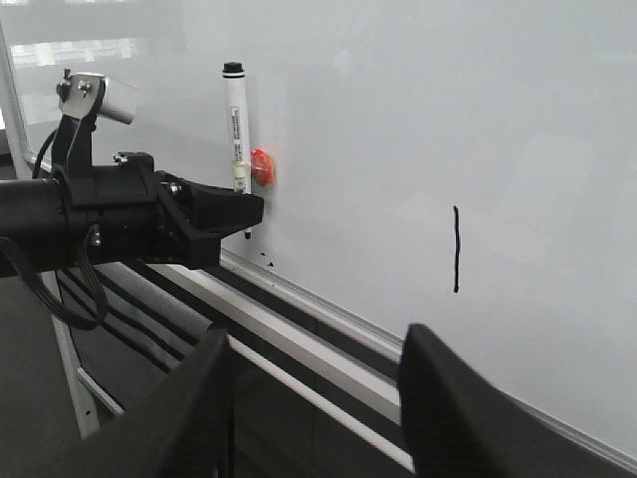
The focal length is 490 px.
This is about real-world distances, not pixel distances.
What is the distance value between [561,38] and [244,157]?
231 mm

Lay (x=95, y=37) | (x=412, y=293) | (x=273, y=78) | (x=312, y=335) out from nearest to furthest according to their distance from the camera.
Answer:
1. (x=412, y=293)
2. (x=273, y=78)
3. (x=312, y=335)
4. (x=95, y=37)

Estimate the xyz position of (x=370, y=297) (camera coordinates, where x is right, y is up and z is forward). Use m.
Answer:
(0.035, -0.050, 0.351)

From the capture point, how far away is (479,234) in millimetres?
281

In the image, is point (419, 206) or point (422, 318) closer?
point (419, 206)

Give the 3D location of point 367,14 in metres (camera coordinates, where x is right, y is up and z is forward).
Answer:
(0.027, 0.125, 0.287)

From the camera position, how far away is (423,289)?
318 mm

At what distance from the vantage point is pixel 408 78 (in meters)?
0.281

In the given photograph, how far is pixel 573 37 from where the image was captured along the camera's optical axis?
224mm

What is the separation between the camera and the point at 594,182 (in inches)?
9.26

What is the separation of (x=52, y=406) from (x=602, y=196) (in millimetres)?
1208

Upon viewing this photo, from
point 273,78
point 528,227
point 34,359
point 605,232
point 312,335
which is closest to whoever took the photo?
point 605,232

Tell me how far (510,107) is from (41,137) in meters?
0.638

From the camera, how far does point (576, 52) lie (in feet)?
0.736

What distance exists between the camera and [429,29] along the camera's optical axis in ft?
0.871

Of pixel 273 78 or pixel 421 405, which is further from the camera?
pixel 273 78

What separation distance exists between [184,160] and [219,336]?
37.4cm

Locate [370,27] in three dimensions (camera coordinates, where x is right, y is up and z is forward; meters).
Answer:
(0.028, 0.118, 0.288)

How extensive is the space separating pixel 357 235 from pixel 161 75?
0.240m

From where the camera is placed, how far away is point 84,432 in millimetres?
1125

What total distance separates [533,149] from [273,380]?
350 mm

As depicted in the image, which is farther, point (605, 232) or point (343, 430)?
point (343, 430)

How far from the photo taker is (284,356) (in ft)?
1.507
